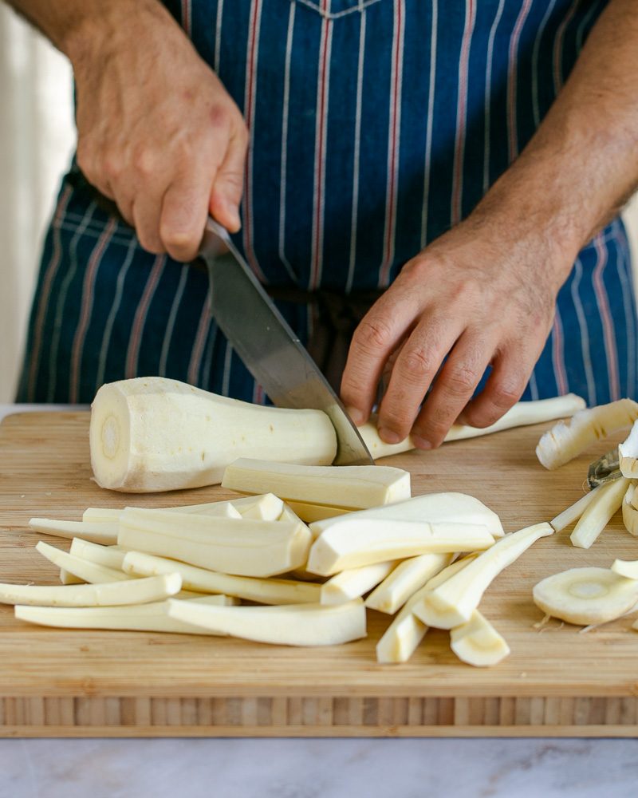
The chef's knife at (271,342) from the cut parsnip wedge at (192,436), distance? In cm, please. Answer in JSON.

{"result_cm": 9.5}

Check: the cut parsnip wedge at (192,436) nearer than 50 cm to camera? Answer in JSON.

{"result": false}

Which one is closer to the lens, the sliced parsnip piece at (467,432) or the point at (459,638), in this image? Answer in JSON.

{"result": "point at (459,638)"}

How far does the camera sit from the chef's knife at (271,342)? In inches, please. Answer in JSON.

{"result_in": 34.2}

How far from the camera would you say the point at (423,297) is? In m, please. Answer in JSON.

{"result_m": 0.811}

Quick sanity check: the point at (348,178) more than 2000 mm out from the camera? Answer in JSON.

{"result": false}

